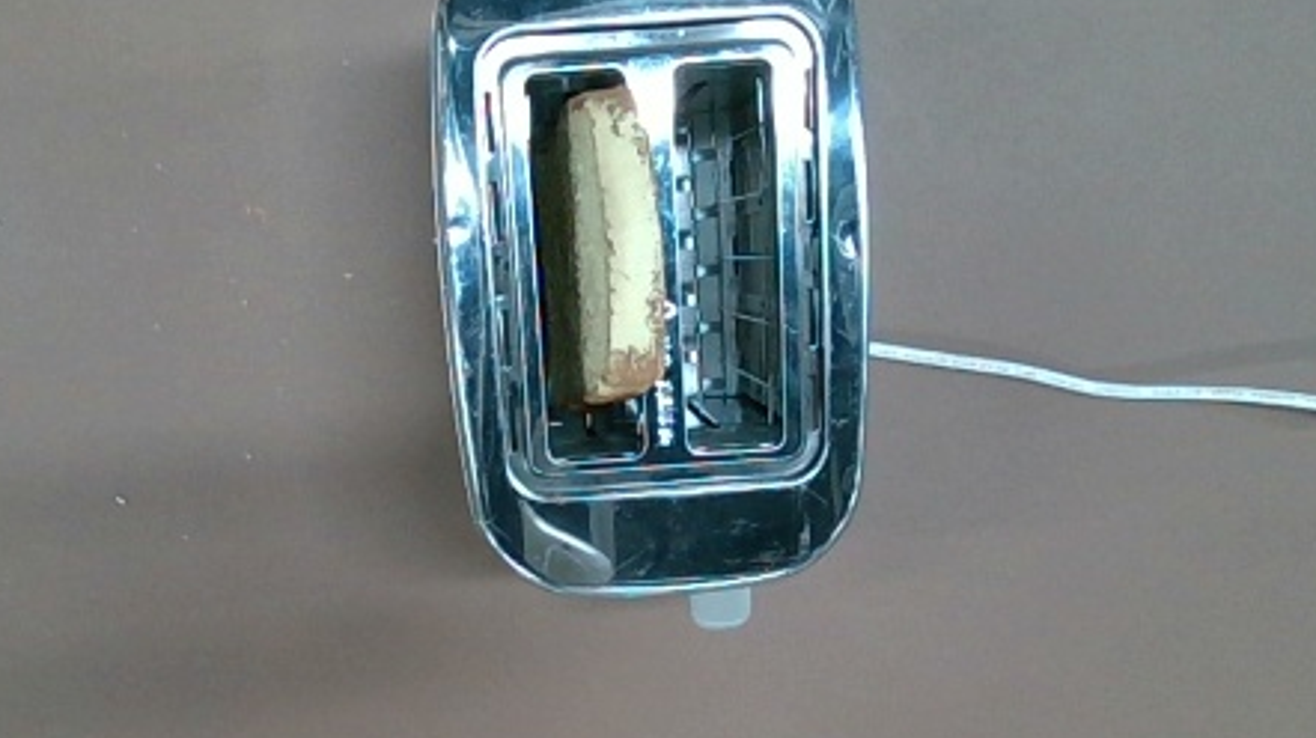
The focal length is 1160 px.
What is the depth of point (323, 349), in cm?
60.2
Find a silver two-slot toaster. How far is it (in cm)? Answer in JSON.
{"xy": [733, 302], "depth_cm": 51.6}
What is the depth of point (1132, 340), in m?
0.600
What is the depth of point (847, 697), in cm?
64.1
